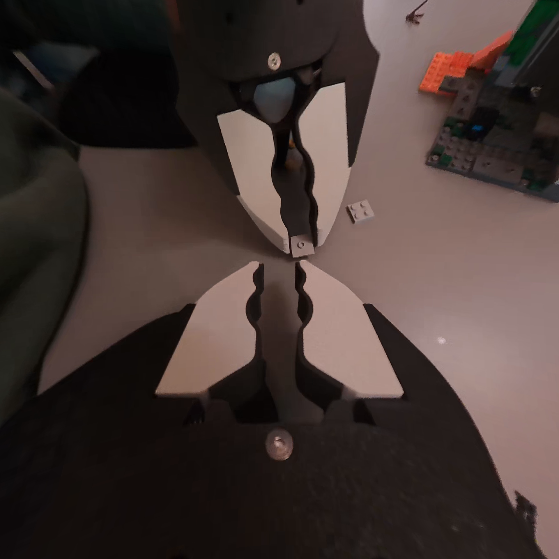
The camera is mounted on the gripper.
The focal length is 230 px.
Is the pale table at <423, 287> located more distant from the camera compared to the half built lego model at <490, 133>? no
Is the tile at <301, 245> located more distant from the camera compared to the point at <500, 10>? no
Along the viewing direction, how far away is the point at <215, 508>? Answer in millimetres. 41 mm.
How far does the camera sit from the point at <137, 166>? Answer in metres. The camera is 0.230 m from the point at <137, 166>.
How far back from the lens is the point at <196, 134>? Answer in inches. Around 4.8 in.
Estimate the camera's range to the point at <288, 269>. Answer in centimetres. The point at <288, 269> sits about 18.1 cm away.
